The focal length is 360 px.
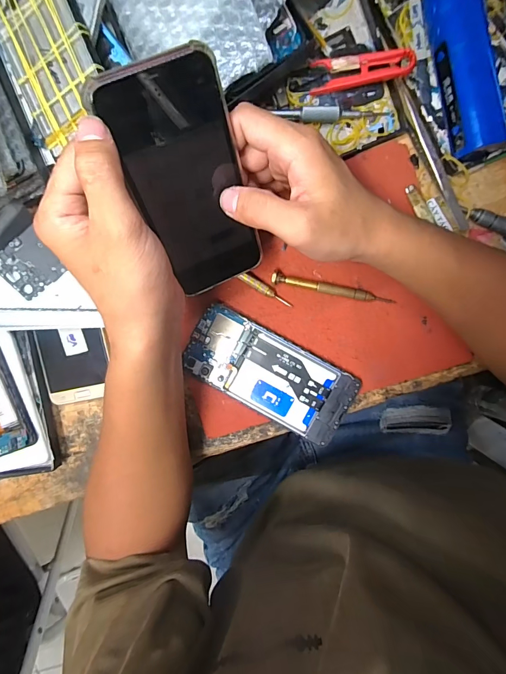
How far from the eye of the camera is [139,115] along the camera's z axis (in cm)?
20.5

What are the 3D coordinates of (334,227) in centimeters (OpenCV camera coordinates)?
(5.3, -7.1, 23.2)

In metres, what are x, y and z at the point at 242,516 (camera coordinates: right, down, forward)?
(-0.014, 0.238, 0.475)

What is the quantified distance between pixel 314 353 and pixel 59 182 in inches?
9.26

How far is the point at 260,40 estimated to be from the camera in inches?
10.04

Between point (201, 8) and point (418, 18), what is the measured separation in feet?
0.585

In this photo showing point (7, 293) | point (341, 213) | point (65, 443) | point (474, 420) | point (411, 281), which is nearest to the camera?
point (341, 213)

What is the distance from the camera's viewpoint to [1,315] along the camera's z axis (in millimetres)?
345

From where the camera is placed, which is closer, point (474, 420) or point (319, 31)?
point (319, 31)

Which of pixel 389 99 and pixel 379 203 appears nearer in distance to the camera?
pixel 379 203

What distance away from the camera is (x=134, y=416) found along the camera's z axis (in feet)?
0.863

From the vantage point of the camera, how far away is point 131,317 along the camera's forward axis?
22.0cm

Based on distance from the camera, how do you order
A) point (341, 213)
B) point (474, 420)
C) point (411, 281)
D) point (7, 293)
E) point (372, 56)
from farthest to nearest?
point (474, 420) → point (7, 293) → point (372, 56) → point (411, 281) → point (341, 213)

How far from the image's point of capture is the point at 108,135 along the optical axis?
7.66 inches

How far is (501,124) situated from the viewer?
0.274m

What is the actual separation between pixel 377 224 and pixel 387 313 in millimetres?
103

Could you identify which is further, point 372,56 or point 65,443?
point 65,443

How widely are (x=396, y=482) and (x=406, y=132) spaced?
31.5cm

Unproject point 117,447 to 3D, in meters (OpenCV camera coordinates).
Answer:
(-0.103, 0.084, 0.274)

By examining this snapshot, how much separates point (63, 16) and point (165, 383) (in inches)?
10.69

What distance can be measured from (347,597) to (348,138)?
1.157 ft

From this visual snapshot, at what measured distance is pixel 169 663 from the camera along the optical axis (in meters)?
0.242

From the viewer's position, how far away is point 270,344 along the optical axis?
0.330 meters
